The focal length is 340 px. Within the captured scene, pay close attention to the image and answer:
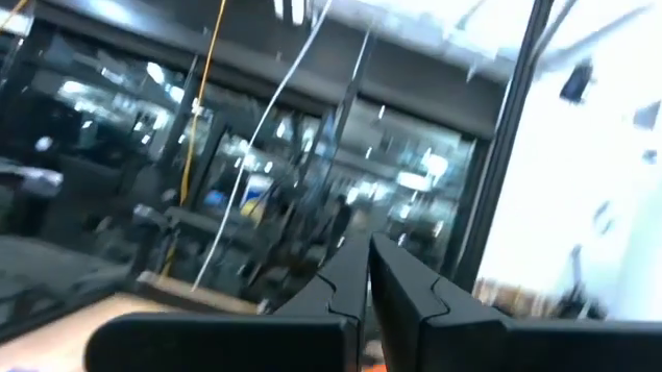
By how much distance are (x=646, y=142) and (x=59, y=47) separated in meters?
5.338

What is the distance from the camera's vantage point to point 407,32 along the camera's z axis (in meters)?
3.488

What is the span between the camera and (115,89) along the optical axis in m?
3.221

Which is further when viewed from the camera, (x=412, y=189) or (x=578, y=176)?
(x=412, y=189)

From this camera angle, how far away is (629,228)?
2.810 meters

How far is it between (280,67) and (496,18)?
6.774 feet

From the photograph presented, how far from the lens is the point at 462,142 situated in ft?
11.892

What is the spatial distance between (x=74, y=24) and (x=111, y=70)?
0.499 m

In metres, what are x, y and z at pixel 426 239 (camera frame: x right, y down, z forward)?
(1.009, 0.561, 3.538)

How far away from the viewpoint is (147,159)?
3.197m

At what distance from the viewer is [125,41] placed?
10.505ft

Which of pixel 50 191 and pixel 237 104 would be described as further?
pixel 237 104

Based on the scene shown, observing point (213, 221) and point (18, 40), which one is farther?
point (18, 40)

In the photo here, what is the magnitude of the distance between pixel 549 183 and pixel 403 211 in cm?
134.2

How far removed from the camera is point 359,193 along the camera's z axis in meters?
3.483

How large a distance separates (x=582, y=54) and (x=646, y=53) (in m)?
0.398

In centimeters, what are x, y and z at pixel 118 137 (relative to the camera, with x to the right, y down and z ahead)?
(-201.2, -46.3, 319.1)

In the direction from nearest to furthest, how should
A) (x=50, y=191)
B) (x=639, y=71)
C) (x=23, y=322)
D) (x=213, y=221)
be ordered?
(x=23, y=322), (x=213, y=221), (x=50, y=191), (x=639, y=71)

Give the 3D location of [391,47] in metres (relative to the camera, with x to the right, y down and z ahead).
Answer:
(0.640, -1.467, 3.570)

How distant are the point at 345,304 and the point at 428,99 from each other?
377.4cm

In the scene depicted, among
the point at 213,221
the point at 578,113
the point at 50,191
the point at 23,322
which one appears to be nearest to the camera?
the point at 23,322

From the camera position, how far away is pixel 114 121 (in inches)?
126.01

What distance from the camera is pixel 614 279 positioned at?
2.801 metres
